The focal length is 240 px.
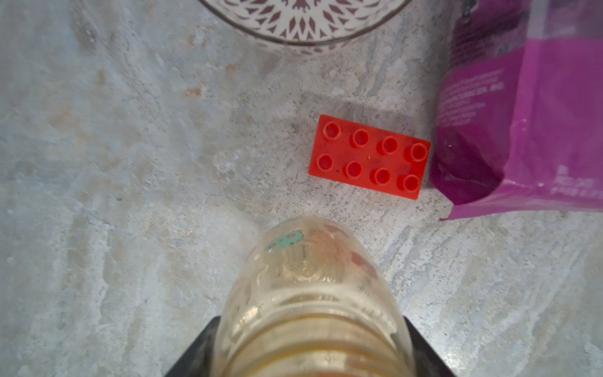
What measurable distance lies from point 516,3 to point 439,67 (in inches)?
2.19

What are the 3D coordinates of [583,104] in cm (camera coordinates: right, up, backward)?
(10.2, 2.9, -8.3)

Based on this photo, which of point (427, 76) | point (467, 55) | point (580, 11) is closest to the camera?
point (580, 11)

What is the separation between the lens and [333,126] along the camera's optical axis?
0.419 ft

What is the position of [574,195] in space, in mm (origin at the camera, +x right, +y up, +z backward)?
(107, -2, -89)

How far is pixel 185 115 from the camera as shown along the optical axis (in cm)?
15.1

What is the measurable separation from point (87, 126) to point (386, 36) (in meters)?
0.19

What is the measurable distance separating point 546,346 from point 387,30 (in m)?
0.23

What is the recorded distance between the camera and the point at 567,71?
0.08 meters

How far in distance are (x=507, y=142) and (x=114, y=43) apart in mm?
211

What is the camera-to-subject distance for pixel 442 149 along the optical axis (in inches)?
4.95

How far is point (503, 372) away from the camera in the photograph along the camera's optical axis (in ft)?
0.52

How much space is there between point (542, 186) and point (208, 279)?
178 millimetres

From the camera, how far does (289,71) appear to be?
147 mm

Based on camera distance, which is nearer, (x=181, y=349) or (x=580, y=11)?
(x=580, y=11)

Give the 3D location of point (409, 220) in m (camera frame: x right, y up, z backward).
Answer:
(0.070, -0.020, -0.152)

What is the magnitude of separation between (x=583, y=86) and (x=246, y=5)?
131 millimetres

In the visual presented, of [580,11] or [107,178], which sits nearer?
[580,11]

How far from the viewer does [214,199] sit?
15.4 cm

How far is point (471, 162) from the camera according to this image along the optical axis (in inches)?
4.08

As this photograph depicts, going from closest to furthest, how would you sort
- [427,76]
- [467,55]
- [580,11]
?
1. [580,11]
2. [467,55]
3. [427,76]

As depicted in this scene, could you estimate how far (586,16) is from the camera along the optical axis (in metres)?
0.08
